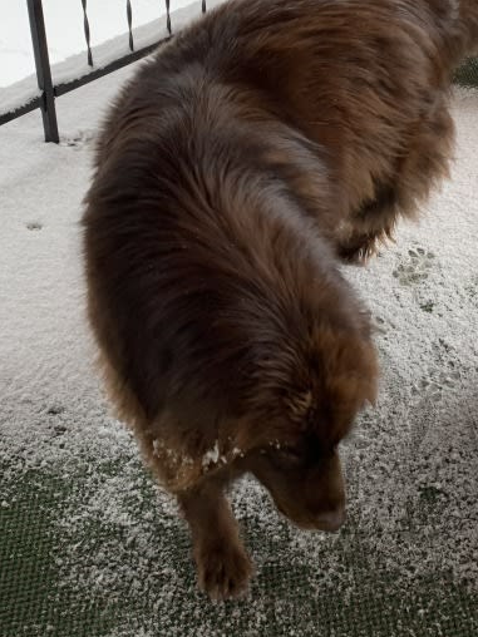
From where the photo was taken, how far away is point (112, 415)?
62.3 inches

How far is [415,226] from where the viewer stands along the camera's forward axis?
79.1 inches

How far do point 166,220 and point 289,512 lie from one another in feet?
1.24

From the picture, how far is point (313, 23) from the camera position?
1.39 meters

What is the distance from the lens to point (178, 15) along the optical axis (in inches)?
116

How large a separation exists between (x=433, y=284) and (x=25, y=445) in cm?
91

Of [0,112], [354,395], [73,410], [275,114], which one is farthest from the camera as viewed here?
[0,112]

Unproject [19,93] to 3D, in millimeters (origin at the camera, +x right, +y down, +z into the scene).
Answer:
(-609, -623, 2345)

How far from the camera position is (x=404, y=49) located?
1471 millimetres

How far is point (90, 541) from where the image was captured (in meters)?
1.41

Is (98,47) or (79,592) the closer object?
(79,592)

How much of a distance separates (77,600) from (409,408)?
0.66m

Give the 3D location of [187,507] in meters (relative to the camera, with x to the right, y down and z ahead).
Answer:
(-0.07, 0.27, 1.28)

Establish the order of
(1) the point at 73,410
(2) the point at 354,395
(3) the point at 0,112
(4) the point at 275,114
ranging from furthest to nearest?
(3) the point at 0,112, (1) the point at 73,410, (4) the point at 275,114, (2) the point at 354,395

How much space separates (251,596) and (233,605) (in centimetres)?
3

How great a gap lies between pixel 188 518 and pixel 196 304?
46 centimetres

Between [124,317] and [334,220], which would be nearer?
[124,317]

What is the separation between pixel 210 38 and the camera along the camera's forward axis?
53.4 inches

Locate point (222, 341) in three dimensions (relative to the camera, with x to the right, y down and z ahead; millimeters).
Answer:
(-17, 23, 916)

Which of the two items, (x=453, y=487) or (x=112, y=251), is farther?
(x=453, y=487)

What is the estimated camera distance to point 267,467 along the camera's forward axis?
3.34 ft

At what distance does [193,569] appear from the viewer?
1.36 metres

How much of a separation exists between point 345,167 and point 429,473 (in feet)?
1.78
